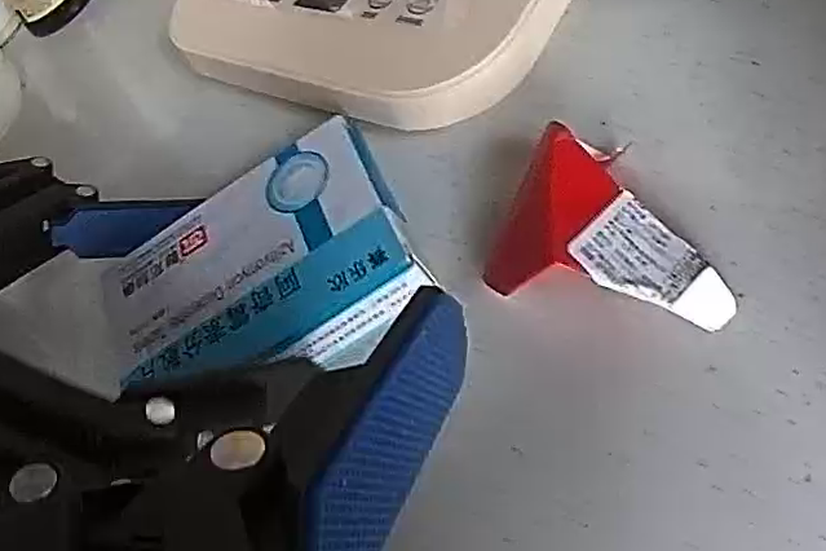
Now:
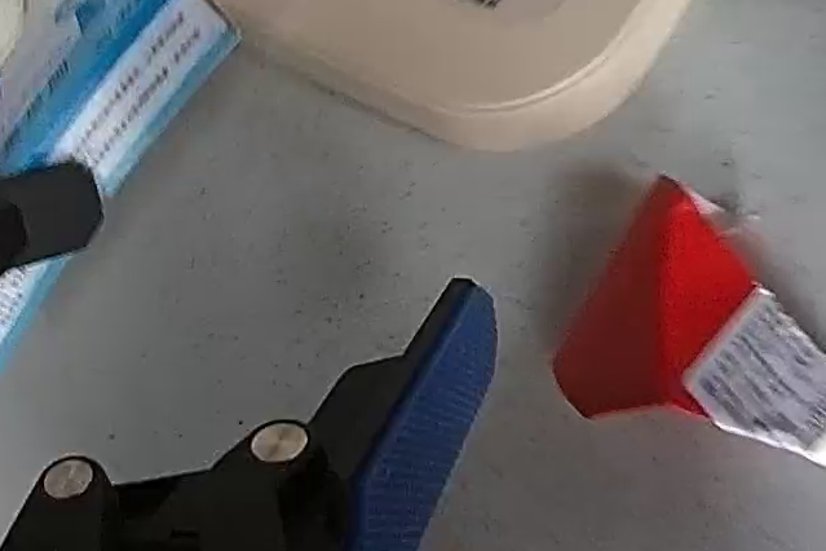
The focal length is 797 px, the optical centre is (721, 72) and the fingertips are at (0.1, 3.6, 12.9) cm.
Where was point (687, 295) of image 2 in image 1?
[569, 196]
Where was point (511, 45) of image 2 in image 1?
[434, 51]
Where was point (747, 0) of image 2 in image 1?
[613, 2]
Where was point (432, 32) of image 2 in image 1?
[374, 50]
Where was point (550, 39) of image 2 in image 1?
[462, 43]
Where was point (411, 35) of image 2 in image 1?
[358, 54]
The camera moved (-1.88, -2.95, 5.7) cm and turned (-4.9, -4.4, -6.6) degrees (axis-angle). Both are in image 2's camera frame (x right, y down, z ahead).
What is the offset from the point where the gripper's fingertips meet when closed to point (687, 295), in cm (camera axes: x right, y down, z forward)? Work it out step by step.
In image 1: (569, 196)
Lens distortion: small
Without the rotation = (569, 196) rotated by (4.9, 4.4, 6.6) degrees = (624, 112)
Disparity in y = 112 - 295 = -183 px
Pixels from centre = 112 - 72 = 40 px
Depth = (focal length × move down - pixels from centre × move ahead) / disparity = (797 × (-2.95) - 40 × 5.7) / (-183) = (-2351.15 - 228) / (-183) = -2579.15 / (-183) = 14.1 cm
Right of the camera ≈ -0.6 cm
Down from the camera ≈ 4.1 cm
From the fingertips = (right, down, depth) - fingertips = (-0.6, 4.1, 14.1) - (0.1, 3.6, 12.9) = (-0.7, 0.5, 1.2) cm
Between the fingers? maybe
